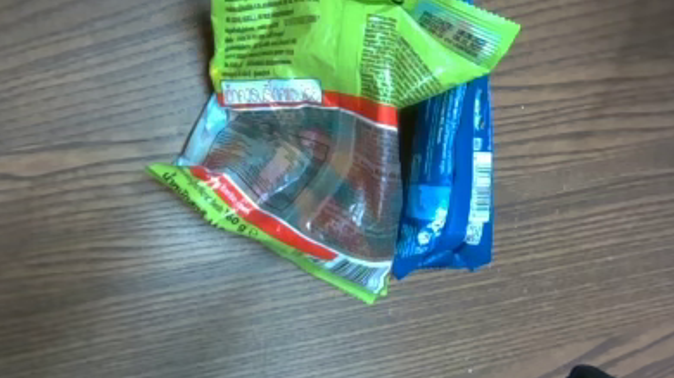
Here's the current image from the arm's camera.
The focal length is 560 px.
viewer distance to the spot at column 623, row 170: 14.5 inches
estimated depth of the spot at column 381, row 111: 10.0 inches
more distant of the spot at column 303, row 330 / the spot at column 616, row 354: the spot at column 616, row 354
